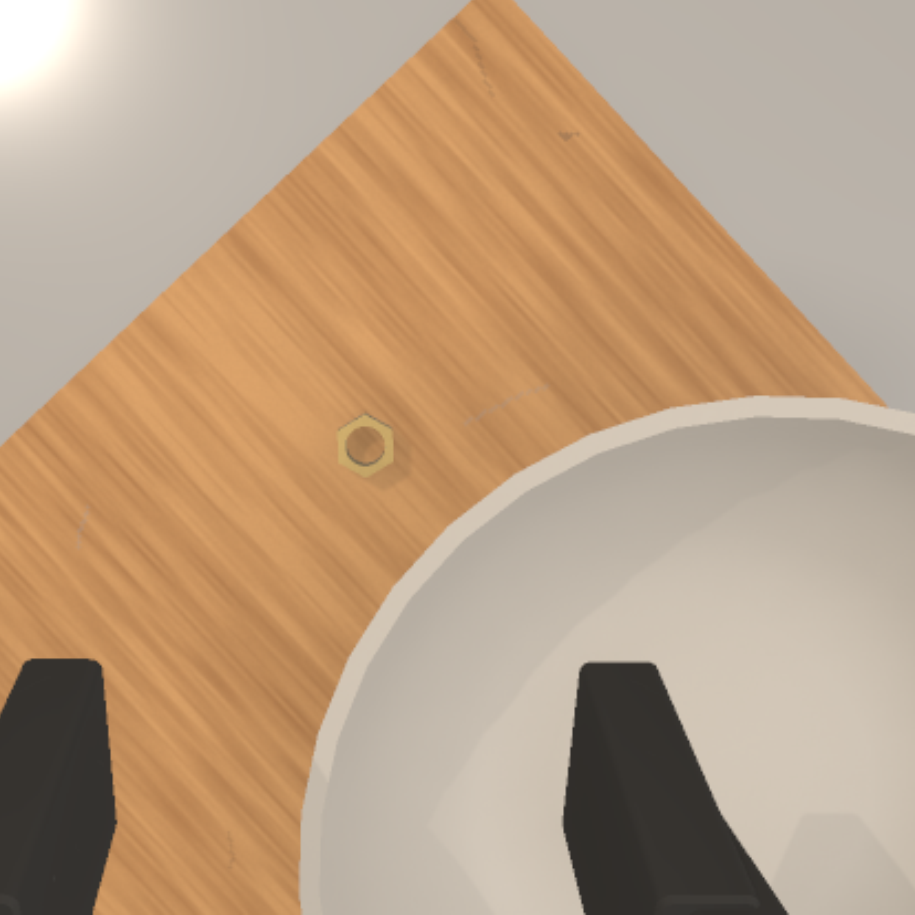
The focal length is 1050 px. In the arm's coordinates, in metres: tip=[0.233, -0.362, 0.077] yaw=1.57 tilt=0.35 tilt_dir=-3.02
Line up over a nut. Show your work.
Nut: pixel (374, 465)
Going straight down, the gripper lands at: (350, 671)
Offset right in the image ≈ 0.003 m
Offset up in the image ≈ 0.027 m
Image right, in the arm's axes = (cos(yaw), sin(yaw)) = (cos(1.57), sin(1.57)) = (0.001, 1.000)
Image up, in the arm's axes = (-sin(yaw), cos(yaw)) = (-1.000, 0.001)
Move = offset right * image right + offset up * image up = 0.003 * (0.001, 1.000) + 0.027 * (-1.000, 0.001) = (-0.027, 0.003) m
Target = tip + move = (0.233, -0.362) + (-0.027, 0.003) = (0.206, -0.359) m
Length of the move = sqrt((-0.027)^2 + 0.003^2) = 0.027 m
Already lined up (within 0.02 m)? 0.027 >= 0.02, so no
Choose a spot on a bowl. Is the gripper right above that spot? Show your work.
Bowl: pixel (781, 646)
Going straight down, the gripper lands at: (350, 671)
Offset right in the image ≈ 0.074 m
Offset up in the image ≈ -0.004 m
Image right, in the arm's axes = (cos(yaw), sin(yaw)) = (cos(1.57), sin(1.57)) = (0.001, 1.000)
Image up, in the arm's axes = (-sin(yaw), cos(yaw)) = (-1.000, 0.001)
Move = offset right * image right + offset up * image up = 0.074 * (0.001, 1.000) + (-0.004) * (-1.000, 0.001) = (0.004, 0.074) m
Target = tip + move = (0.233, -0.362) + (0.004, 0.074) = (0.237, -0.288) m
Length of the move = sqrt(0.004^2 + 0.074^2) = 0.074 m
Lined up (within 0.02 m)? 0.074 >= 0.02, so no
